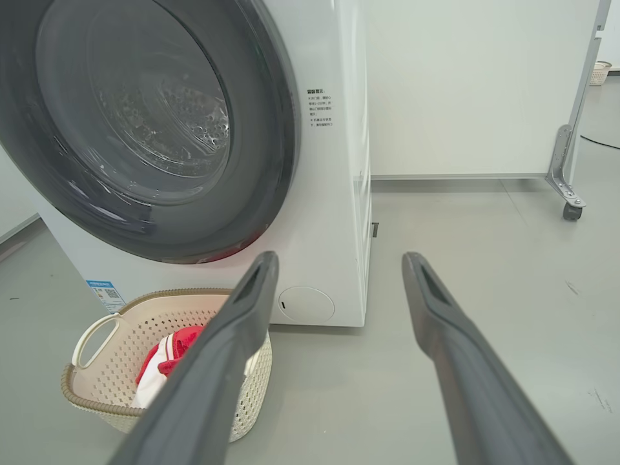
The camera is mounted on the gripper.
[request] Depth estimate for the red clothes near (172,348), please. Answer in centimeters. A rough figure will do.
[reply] about 52 cm
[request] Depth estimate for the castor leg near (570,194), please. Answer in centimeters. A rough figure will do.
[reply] about 85 cm
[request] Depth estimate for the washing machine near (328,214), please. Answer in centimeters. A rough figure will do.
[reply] about 46 cm
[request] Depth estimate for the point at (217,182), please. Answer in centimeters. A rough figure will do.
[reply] about 46 cm
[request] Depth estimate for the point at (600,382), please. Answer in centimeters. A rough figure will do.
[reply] about 48 cm
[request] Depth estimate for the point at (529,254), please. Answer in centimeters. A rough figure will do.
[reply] about 76 cm
